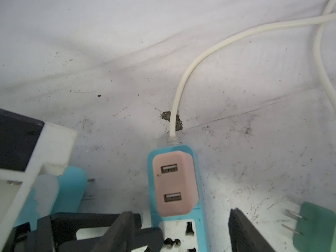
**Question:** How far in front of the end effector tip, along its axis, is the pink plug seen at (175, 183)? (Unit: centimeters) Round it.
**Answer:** 5 centimeters

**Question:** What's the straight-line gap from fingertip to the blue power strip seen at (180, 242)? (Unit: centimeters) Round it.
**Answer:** 7 centimeters

